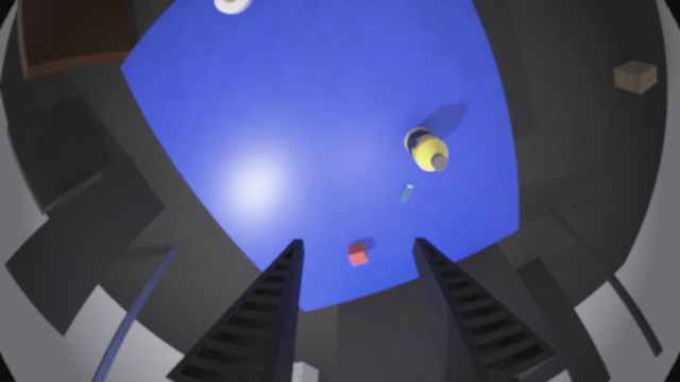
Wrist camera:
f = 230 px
Not the pixel distance, the real one: how far is the point at column 420, row 119 from the bottle seen at column 426, row 150?

about 11.3 centimetres

Is the bottle seen at column 426, row 150 less than 100 centimetres away from where the picture was taken? Write 1 for yes and 0 for no.

1

How far away from the viewer does the block seen at column 357, row 253 sit?

about 60.5 centimetres

If you measured straight from the block seen at column 357, row 253 to the plug seen at column 406, row 193 with a ruler, what would you get?

about 20.2 centimetres

What's the camera's distance to the plug seen at column 406, row 193?

about 55.8 centimetres

